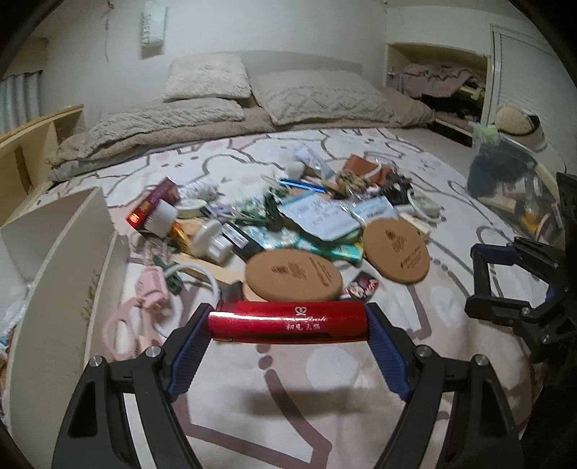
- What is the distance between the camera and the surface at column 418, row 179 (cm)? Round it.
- 47 centimetres.
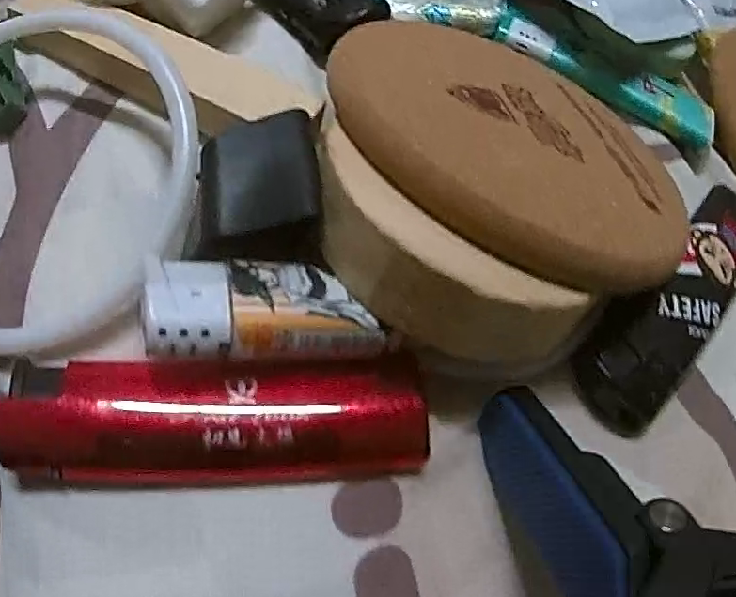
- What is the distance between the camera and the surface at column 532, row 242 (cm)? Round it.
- 10 centimetres.
